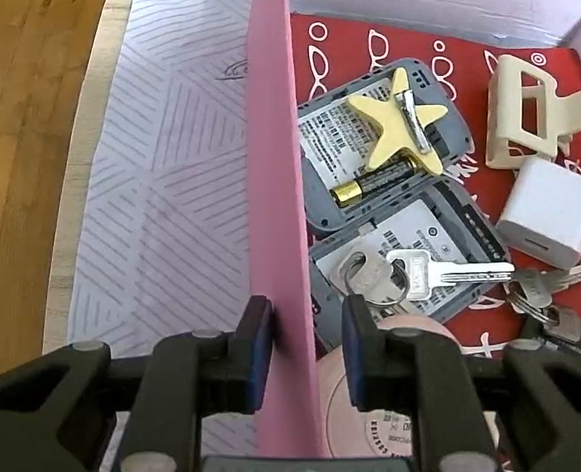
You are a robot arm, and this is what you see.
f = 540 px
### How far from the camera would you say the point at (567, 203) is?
Around 21.4 cm

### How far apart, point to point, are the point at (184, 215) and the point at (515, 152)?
Around 15.3 cm

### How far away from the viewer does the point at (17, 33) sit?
Around 104.1 cm

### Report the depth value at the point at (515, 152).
Around 23.5 cm

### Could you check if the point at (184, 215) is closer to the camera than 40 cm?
Yep

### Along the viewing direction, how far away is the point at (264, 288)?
Around 16.8 cm

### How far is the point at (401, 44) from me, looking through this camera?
Around 25.5 cm

